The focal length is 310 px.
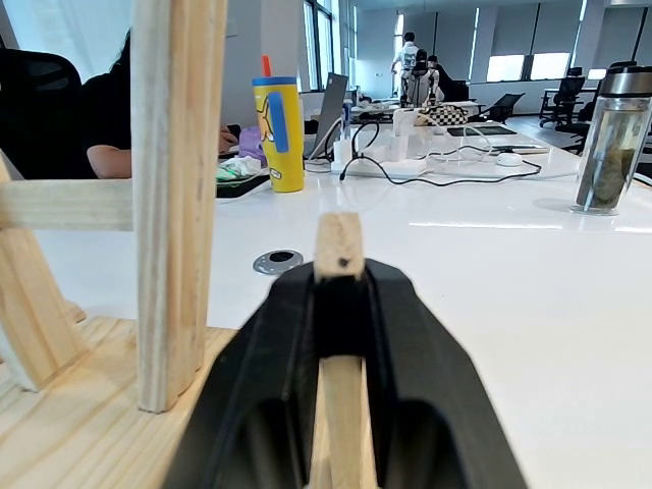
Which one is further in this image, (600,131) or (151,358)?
(600,131)

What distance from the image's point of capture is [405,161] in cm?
66.8

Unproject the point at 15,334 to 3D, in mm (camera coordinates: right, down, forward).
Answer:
(-170, 40, 165)

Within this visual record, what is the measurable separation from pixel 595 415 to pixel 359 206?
0.35m

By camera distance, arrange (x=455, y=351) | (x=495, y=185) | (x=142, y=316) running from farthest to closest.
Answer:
1. (x=495, y=185)
2. (x=142, y=316)
3. (x=455, y=351)

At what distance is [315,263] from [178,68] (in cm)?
8.9

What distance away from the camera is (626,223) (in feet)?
1.16

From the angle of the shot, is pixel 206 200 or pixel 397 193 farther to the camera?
pixel 397 193

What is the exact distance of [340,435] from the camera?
10.3cm

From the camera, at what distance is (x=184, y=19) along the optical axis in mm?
105

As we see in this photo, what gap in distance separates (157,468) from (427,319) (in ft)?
0.44

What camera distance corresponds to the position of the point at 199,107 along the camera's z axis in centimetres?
12.1

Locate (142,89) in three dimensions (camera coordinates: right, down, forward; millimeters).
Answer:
(-67, -61, 110)

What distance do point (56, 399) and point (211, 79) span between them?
17.7cm

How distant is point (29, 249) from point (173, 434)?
13.2 cm

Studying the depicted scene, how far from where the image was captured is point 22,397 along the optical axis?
16.1cm

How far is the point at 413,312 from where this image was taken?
0.225 ft

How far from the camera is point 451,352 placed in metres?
0.06

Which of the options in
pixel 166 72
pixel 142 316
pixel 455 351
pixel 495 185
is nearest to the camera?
pixel 455 351

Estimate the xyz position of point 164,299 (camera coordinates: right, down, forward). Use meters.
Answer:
(-0.073, 0.017, 0.137)

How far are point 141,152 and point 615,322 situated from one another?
11.91 inches

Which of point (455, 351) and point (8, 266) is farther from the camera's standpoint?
point (8, 266)

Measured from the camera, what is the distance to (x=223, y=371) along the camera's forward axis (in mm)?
60
